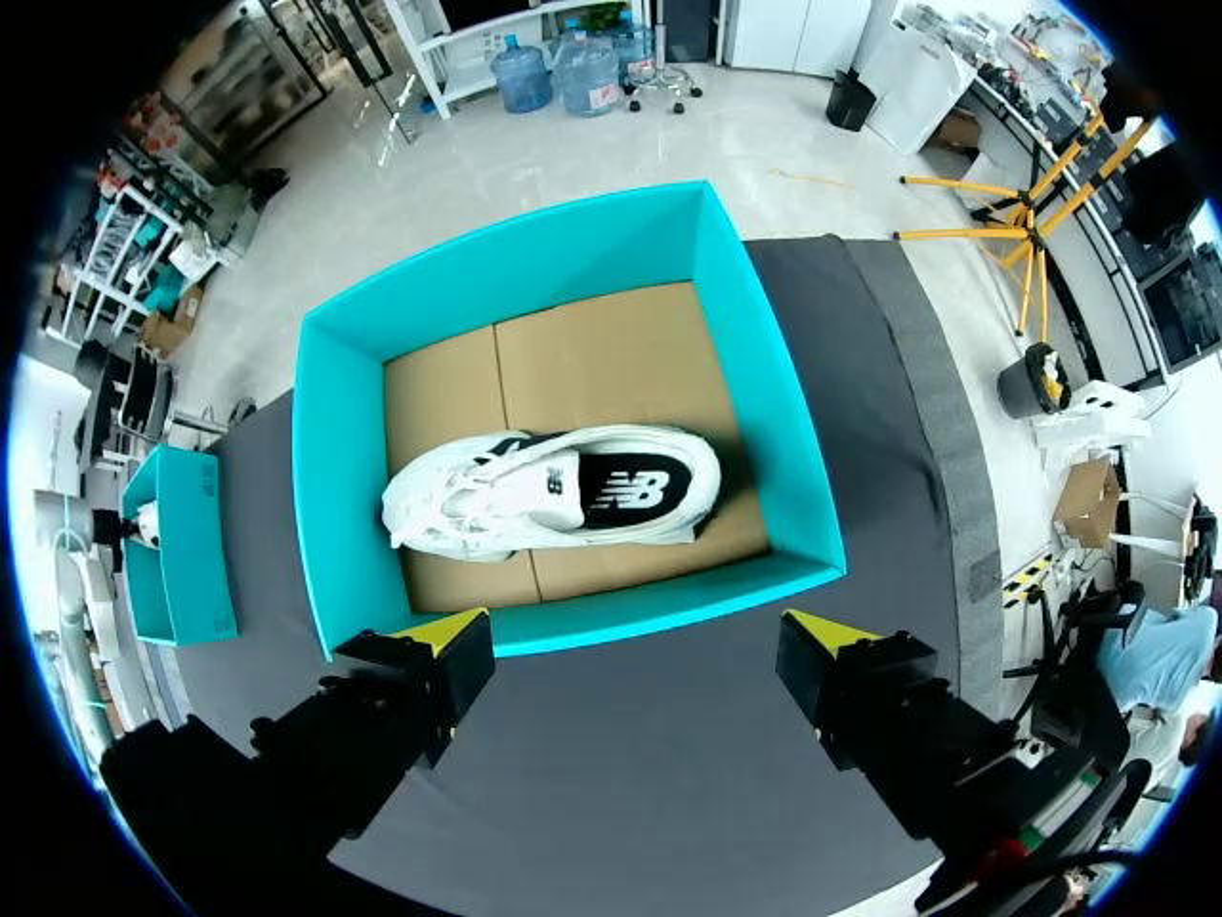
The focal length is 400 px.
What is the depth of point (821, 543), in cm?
22.7
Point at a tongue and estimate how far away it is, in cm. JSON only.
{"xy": [541, 491], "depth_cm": 26.3}
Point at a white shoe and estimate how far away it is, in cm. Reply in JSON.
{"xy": [482, 497], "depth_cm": 27.1}
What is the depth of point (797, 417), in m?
0.225
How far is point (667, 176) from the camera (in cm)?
131.1
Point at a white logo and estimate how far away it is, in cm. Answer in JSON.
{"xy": [638, 491], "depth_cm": 30.6}
